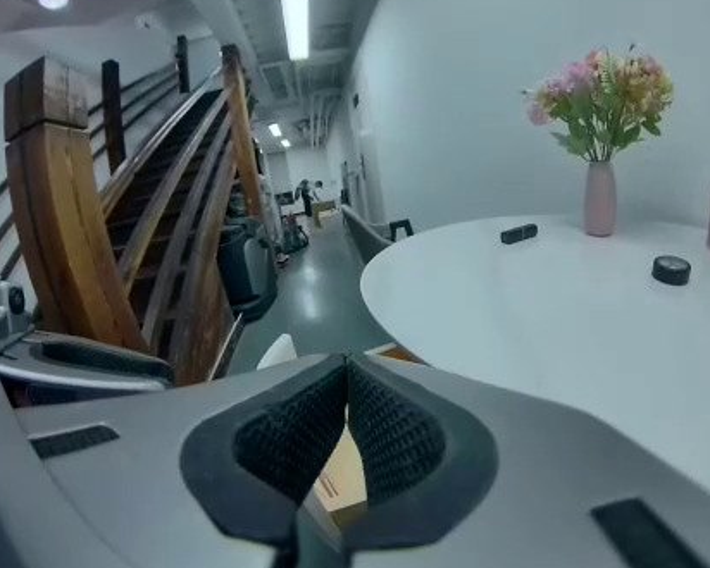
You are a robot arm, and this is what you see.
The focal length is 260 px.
### depth of pixel <333, 326>
Roughly 6.0 feet from the viewpoint.

### Distance of pixel <259, 210> from the lens?
The camera is 7.7 feet from pixel <259, 210>.

### Taking depth into account, what's the distance between pixel <367, 246> and pixel <333, 326>?
That's roughly 3.0 feet.

### What's farther from the viewpoint: pixel <135, 62> or pixel <188, 102>?
Pixel <135, 62> lies farther out.

### Please tell me the depth of pixel <119, 80> as seen from the camera.
Roughly 5.7 feet.

### Say how far pixel <135, 62> is from pixel <249, 265>.
10.8 feet

### How do pixel <249, 265> and pixel <367, 246> compare, which is closer to the camera?
Pixel <367, 246> is in front.

